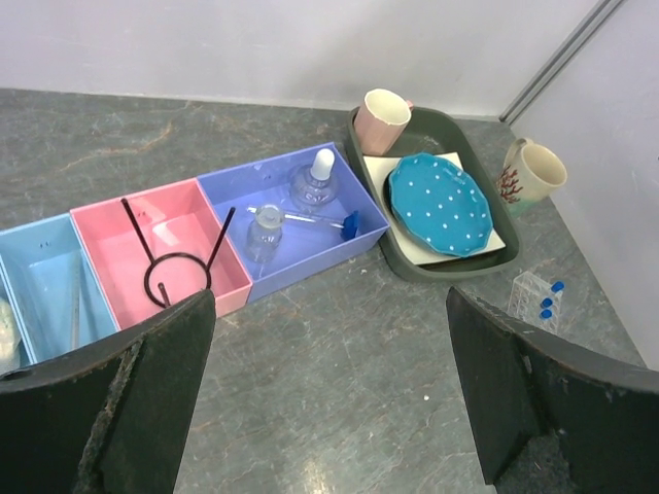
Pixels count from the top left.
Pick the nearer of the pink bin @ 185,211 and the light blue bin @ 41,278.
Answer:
The light blue bin
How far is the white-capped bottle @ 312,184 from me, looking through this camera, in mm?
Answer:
601 mm
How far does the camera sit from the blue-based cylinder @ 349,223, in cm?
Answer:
60.8 cm
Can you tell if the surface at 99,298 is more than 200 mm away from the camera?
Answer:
Yes
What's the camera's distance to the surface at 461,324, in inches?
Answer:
5.2 in
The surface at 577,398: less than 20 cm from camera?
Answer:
Yes
